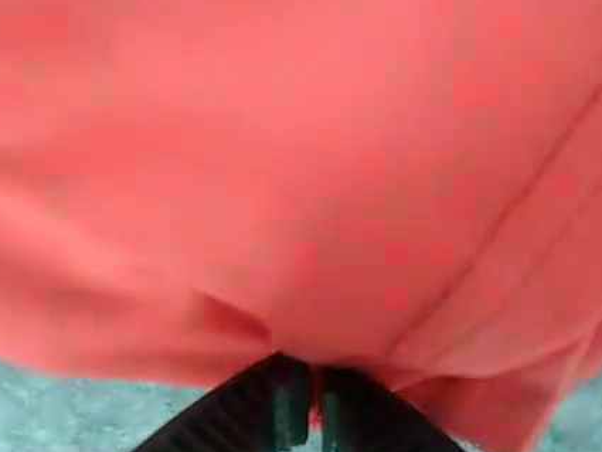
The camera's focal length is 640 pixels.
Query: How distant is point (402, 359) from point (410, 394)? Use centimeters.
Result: 0.8 cm
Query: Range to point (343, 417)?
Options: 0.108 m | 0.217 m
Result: 0.108 m
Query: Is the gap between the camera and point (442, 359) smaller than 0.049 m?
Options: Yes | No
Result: No
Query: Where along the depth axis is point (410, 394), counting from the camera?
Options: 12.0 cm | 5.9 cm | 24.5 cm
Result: 12.0 cm
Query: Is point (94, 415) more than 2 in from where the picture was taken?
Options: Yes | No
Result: Yes
